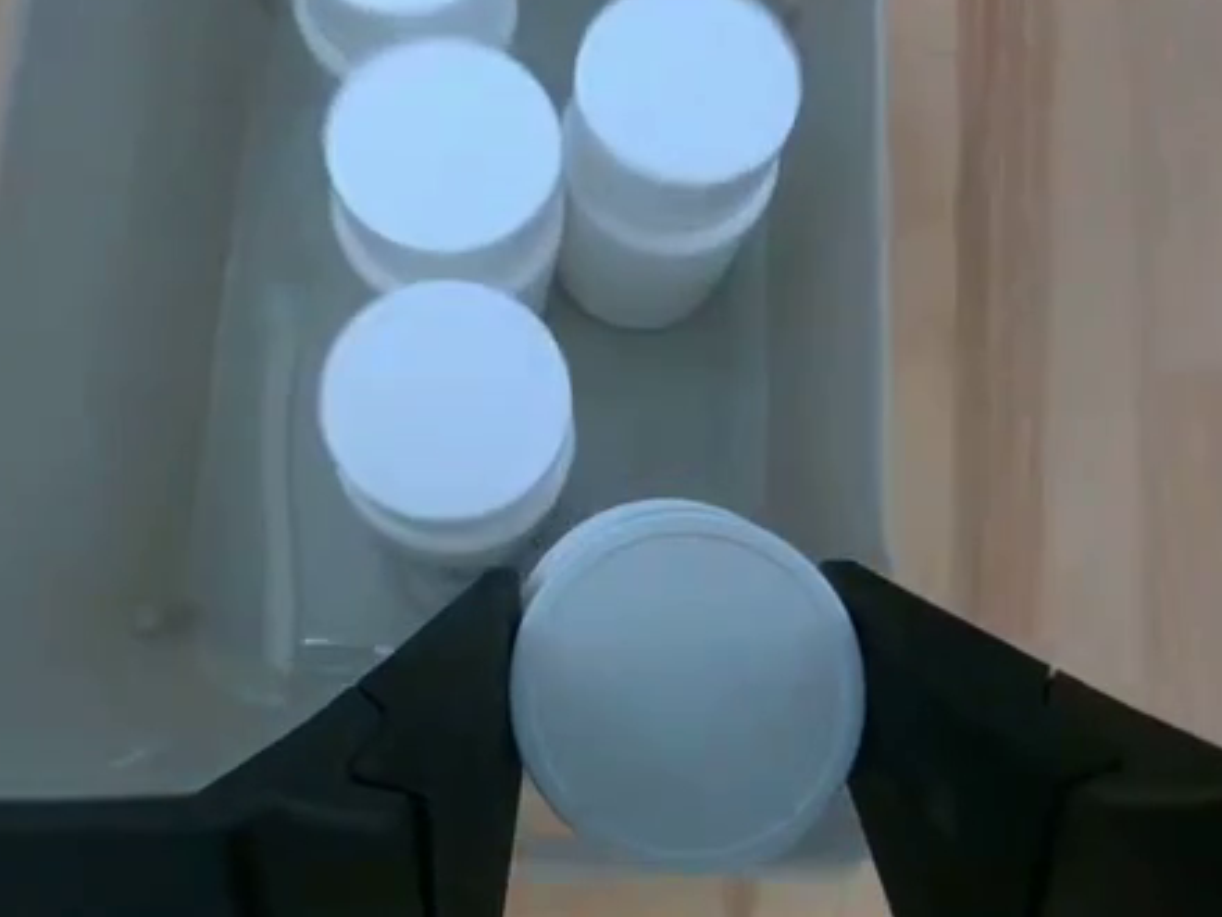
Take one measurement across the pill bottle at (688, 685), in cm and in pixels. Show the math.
Actual span ≈ 3.5 cm
Edges: (688, 501), (688, 871)
Apparent span = 871 − 501 = 370 px
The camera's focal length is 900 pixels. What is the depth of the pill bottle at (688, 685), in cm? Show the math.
Distance = focal length × actual span / apparent span = 900 × 3.5 / 370 = 8.5 cm
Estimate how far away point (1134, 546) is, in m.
0.208
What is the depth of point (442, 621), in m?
0.089
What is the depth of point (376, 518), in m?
0.134
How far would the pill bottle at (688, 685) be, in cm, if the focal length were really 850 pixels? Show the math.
Distance = focal length × actual span / apparent span = 850 × 3.5 / 370 = 8.0 cm
